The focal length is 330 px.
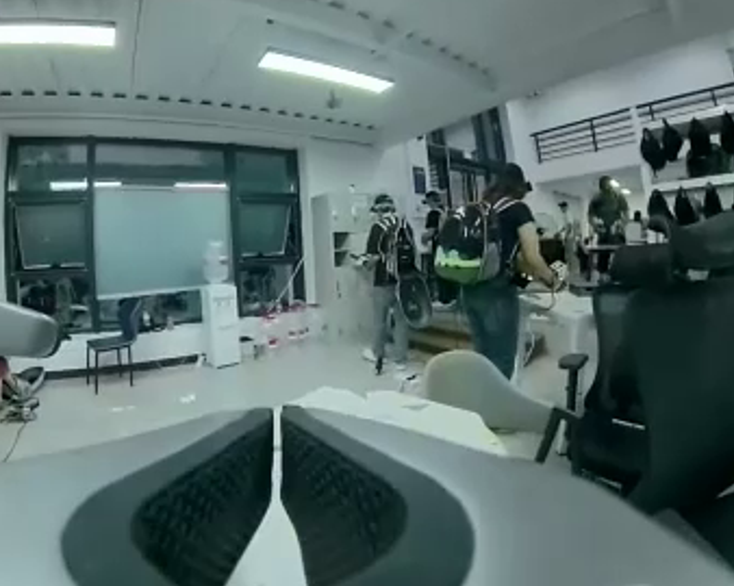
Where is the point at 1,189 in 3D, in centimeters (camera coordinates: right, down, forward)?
(-347.0, -91.3, 180.8)

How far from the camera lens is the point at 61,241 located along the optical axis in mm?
2449

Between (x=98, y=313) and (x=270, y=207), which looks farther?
(x=270, y=207)

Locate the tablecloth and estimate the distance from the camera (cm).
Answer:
(391, 413), 86.2 cm

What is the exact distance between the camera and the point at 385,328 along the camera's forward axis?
10.726ft

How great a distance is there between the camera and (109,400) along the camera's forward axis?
2.10 metres

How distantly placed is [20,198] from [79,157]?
2.608 ft

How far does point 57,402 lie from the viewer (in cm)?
187.0

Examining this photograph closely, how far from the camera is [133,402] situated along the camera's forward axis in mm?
2167

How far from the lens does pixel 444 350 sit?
3.52 m

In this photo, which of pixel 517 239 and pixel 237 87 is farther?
pixel 237 87

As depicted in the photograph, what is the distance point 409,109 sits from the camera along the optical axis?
3.89m

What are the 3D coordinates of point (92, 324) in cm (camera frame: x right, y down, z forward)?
(-285.6, 43.6, 271.7)

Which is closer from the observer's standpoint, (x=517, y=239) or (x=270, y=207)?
(x=517, y=239)

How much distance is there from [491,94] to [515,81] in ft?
0.97

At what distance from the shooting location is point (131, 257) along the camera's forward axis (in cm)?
294.0

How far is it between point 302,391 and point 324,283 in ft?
5.29

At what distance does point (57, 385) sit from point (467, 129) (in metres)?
7.60
